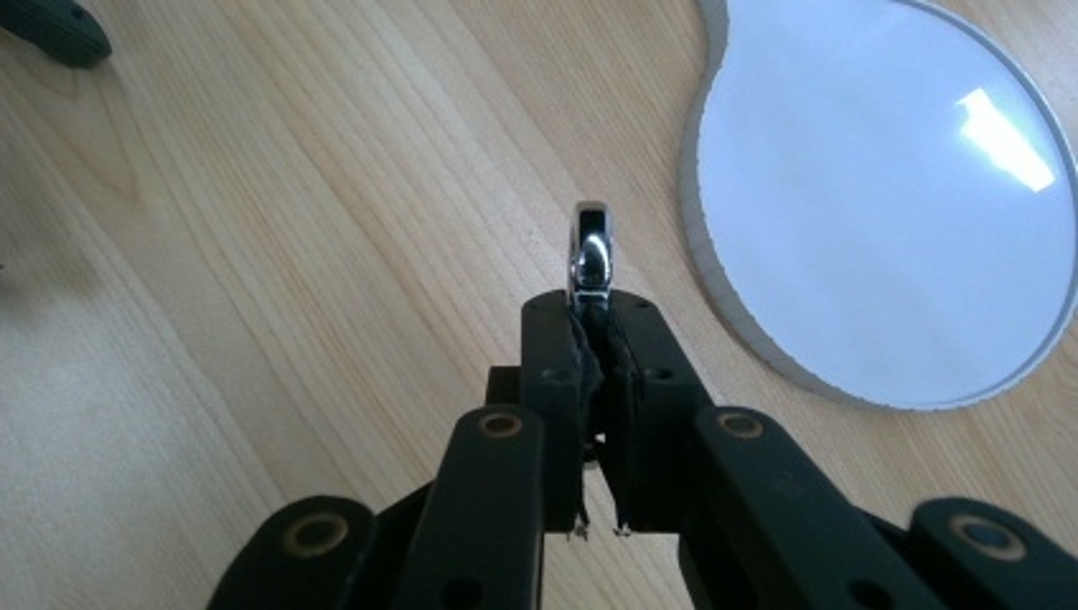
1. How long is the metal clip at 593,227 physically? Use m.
0.019m
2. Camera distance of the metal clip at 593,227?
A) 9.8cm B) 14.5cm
A
